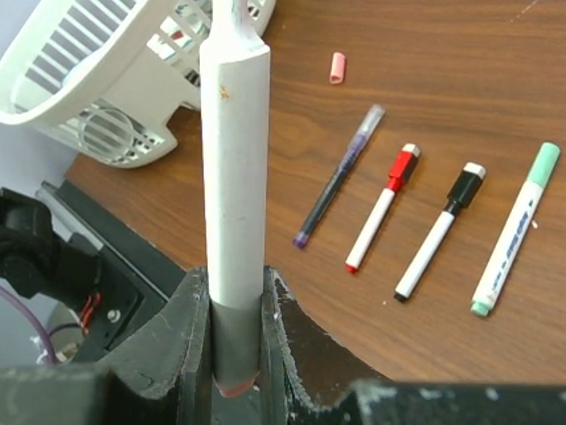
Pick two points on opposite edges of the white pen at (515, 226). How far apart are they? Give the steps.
True size ≈ 12.4 cm
Edges: (477, 315), (552, 144)
Size in the image = √((552 − 477)² + (315 − 144)²) = 187 px
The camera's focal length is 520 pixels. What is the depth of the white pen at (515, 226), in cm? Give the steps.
Distance from the camera = focal length × true size / size in the image = 520 × 12.4 / 187 = 34.5 cm
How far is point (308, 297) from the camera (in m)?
0.421
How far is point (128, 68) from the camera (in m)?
0.528
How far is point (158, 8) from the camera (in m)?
0.504
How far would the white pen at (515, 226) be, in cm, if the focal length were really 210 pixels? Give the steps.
Distance from the camera = focal length × true size / size in the image = 210 × 12.4 / 187 = 13.9 cm
